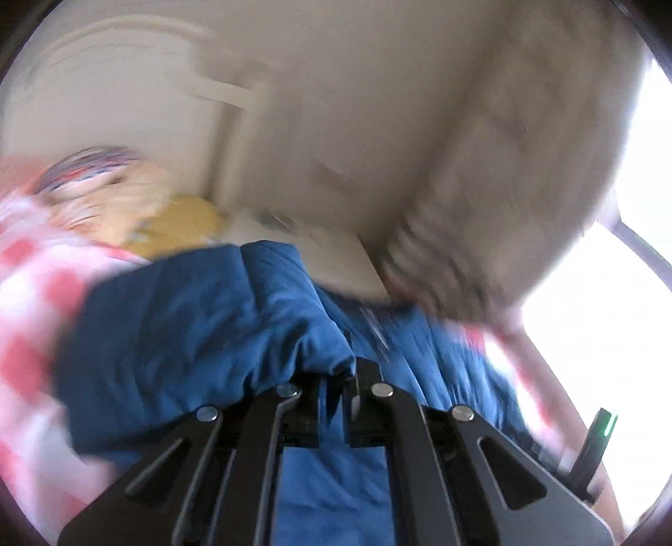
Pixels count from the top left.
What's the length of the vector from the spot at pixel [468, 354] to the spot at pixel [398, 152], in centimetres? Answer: That's roughly 83.1 centimetres.
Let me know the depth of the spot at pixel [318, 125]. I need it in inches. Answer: Estimated at 32.1 inches.
